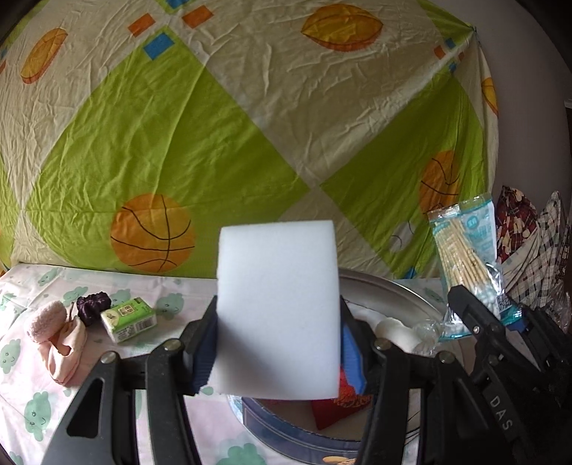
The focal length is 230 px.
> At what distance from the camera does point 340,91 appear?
about 28.9cm
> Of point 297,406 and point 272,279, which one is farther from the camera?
point 297,406
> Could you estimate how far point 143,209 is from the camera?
about 28.2cm
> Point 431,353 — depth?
about 19.8cm
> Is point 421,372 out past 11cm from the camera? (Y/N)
N
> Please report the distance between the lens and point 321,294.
about 9.6cm
